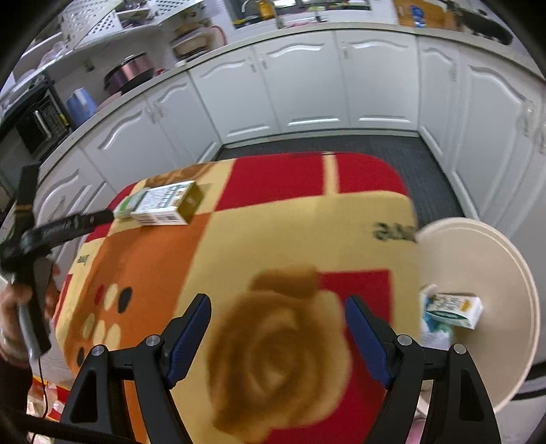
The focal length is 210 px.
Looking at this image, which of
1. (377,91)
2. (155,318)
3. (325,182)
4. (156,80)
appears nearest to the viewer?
(155,318)

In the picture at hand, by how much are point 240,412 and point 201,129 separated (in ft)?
4.763

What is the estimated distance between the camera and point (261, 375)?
124mm

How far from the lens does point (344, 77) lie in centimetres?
86.4

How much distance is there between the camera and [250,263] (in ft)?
0.593

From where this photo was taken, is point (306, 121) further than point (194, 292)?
Yes

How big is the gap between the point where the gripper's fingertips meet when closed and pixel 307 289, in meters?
0.034

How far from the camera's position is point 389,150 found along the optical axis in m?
1.003

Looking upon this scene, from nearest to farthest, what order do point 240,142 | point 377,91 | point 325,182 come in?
point 325,182
point 377,91
point 240,142

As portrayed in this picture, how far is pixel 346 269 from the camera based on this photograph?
0.153 m

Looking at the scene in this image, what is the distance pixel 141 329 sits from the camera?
6.65 inches

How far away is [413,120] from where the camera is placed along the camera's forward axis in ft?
3.078

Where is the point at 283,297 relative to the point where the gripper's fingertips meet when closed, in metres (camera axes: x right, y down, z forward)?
(0.005, 0.005, 0.026)

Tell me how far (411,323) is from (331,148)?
121.7cm

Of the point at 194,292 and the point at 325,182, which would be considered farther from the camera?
the point at 325,182

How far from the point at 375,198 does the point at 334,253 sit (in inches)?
2.92

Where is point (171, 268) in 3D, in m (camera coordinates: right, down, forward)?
(-0.110, 0.027, 0.204)

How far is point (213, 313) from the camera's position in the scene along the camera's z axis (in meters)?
0.162

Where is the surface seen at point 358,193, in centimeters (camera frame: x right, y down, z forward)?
(8.2, -4.8, 19.2)

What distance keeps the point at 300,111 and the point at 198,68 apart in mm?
730

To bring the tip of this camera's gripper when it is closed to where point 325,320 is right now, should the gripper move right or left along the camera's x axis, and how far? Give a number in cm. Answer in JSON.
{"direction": "right", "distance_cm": 3.4}

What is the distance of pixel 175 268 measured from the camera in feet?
0.665

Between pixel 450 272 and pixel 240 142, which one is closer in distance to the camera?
pixel 450 272

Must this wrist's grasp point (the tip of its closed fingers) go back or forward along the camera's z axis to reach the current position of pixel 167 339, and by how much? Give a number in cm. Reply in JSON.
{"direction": "back", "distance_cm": 5.7}

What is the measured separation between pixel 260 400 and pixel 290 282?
0.300ft

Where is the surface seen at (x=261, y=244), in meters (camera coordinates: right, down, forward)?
(-0.012, 0.001, 0.189)

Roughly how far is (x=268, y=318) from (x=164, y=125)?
3.795ft
